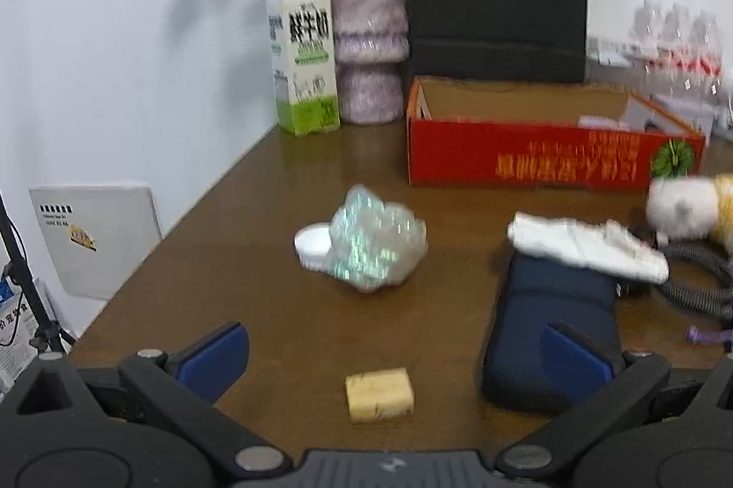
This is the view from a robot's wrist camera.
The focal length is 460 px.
Input: Which of the pale yellow block seen at (378, 394) and the red cardboard box seen at (470, 131) is the camera farther from?
(A) the red cardboard box (B) the pale yellow block
Output: (A)
Input: Please work out how wide the pale yellow block seen at (378, 394) is.
(A) 3.1 cm (B) 2.0 cm
Output: (A)
Input: Please report the distance between the lens and the milk carton seen at (300, 16).
(A) 89.9 cm (B) 56.0 cm
Output: (B)
Input: What's the as-the-crow-flies distance from the milk carton seen at (300, 16) to the red cardboard box seen at (470, 131)?
(A) 45.8 cm (B) 30.2 cm (C) 69.4 cm
Output: (B)
